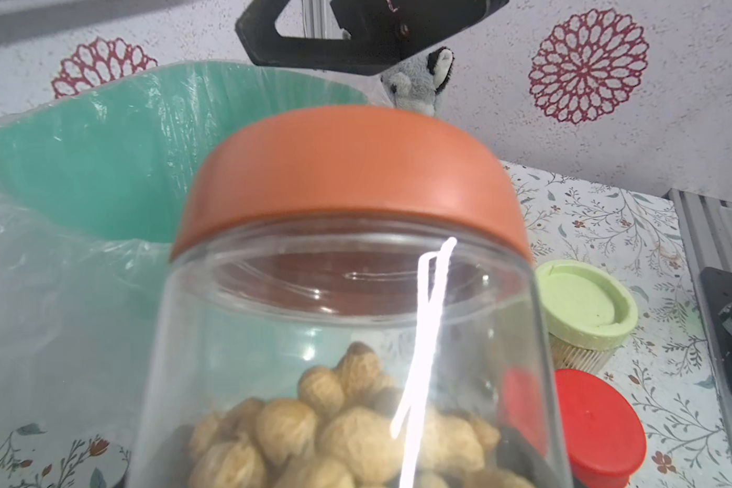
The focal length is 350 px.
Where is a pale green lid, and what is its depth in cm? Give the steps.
Position in the image: (588, 306)
Opposite edges: (581, 262), (596, 350)
Size in the image = sqrt((596 - 581)^2 + (350 - 262)^2) = 89 px
Real size ≈ 7.4 cm
Depth = focal length * real size / size in the image = 350 * 7.4 / 89 = 29.1 cm
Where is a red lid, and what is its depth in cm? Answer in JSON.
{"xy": [602, 428], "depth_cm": 22.0}
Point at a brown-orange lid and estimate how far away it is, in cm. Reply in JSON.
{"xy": [326, 159], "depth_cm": 5.6}
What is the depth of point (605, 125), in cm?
62.7
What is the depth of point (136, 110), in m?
0.287
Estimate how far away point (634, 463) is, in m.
0.208
